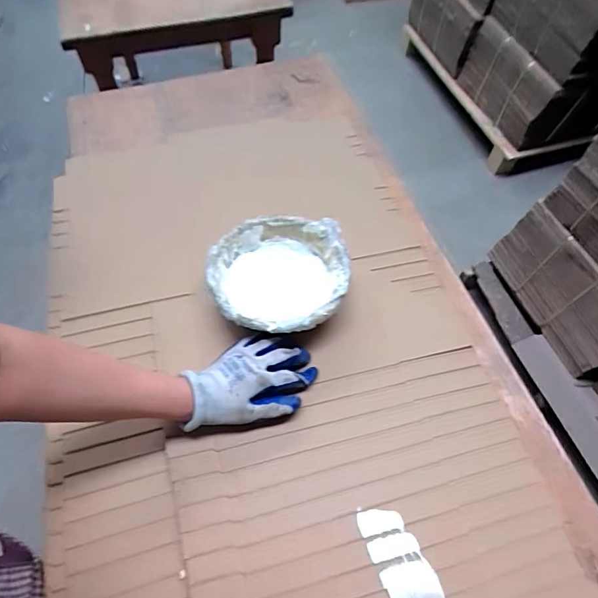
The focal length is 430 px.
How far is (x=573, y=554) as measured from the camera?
1.629ft

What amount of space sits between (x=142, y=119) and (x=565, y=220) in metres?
1.174

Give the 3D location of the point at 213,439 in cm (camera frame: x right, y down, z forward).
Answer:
(-10.7, 17.7, 52.7)

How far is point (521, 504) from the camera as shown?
20.31 inches

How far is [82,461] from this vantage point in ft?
1.711

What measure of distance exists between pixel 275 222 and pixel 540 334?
1175 mm

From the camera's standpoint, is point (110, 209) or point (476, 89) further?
point (476, 89)

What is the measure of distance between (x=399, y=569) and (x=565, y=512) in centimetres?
24.2

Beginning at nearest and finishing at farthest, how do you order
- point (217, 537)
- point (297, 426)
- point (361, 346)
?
point (217, 537), point (297, 426), point (361, 346)

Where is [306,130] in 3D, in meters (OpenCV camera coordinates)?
(0.014, -0.367, 0.966)

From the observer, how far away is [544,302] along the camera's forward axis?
4.677ft

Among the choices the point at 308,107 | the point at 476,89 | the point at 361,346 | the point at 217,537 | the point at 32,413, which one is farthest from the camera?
the point at 476,89

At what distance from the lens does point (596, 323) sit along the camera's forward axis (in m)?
1.281

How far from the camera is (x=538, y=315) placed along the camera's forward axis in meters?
1.457

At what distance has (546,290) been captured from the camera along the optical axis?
1.407m

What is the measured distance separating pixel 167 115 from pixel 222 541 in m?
0.837

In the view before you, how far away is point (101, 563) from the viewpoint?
0.470 m

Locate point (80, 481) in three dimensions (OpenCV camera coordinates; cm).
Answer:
(-27.2, 22.7, 51.0)

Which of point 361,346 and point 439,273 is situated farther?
point 439,273

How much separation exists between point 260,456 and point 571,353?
120.8 centimetres

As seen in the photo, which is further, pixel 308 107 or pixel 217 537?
pixel 308 107

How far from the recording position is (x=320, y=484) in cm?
50.5

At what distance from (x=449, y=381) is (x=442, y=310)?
0.130 m
